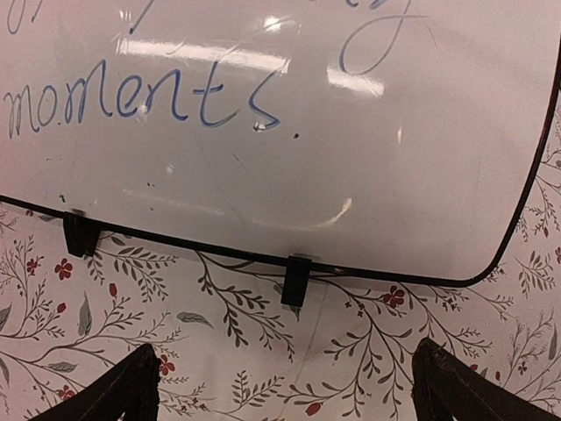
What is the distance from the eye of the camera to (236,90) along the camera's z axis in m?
0.132

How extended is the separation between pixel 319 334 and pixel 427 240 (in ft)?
0.295

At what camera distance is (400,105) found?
128 millimetres

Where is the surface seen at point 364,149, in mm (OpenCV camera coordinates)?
(40, -29, 139)

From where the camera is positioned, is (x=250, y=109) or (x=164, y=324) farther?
(x=164, y=324)

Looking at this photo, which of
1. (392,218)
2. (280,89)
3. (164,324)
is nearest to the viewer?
(280,89)

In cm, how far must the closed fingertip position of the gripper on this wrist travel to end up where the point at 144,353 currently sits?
4.9

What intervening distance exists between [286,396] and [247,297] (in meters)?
0.071

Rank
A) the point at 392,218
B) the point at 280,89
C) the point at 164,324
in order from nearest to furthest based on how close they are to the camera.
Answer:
the point at 280,89 < the point at 392,218 < the point at 164,324

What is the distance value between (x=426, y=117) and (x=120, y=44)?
0.160 meters

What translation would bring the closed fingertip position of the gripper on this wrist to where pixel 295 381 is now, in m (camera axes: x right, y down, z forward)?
(0.008, 0.059, 0.077)

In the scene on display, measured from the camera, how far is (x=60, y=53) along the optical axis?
4.96 inches

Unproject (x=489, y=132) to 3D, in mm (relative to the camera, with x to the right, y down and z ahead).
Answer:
(109, -40, 127)

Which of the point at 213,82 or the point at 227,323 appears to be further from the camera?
the point at 227,323

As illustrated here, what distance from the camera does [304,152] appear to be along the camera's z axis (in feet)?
0.466

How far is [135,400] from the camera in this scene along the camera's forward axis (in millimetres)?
77

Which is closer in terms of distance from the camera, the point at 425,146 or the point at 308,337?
the point at 425,146

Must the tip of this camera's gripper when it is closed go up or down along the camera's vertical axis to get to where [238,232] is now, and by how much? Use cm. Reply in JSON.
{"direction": "up", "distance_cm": 3.9}

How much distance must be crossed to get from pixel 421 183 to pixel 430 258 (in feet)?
0.159

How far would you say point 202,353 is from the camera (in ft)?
0.567

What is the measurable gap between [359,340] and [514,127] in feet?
0.531

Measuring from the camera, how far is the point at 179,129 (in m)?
0.142

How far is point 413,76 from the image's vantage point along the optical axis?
12.2 cm

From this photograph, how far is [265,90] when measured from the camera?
13.1cm

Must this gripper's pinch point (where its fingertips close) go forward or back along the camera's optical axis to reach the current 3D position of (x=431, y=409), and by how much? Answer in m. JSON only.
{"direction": "back", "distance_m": 0.019}

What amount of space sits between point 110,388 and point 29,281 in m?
0.190

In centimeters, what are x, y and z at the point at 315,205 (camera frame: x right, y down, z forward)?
(1.7, -0.2, 15.3)
